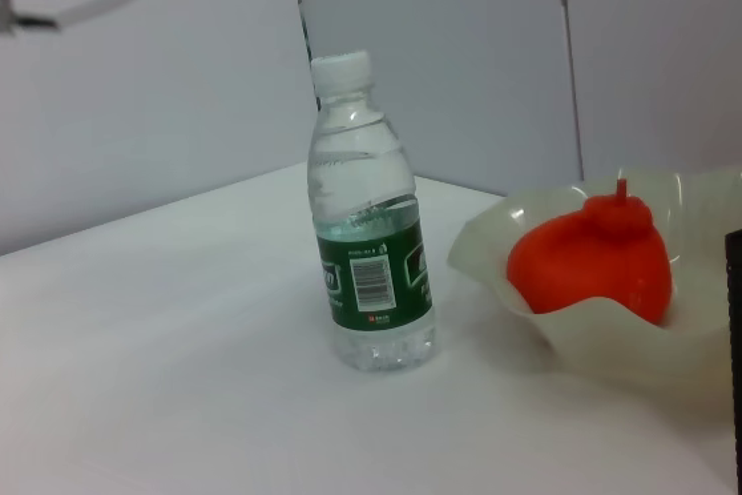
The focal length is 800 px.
<question>Does the bottle at (362, 188) stretch wider than 40 mm?</question>
<answer>Yes.</answer>
<question>Depth of the bottle at (362, 188) from the viewer? (Unit: mm)</question>
<answer>429</answer>
<question>What does the bottle at (362, 188) measure lengthwise? (Unit: mm)</question>
<answer>177</answer>
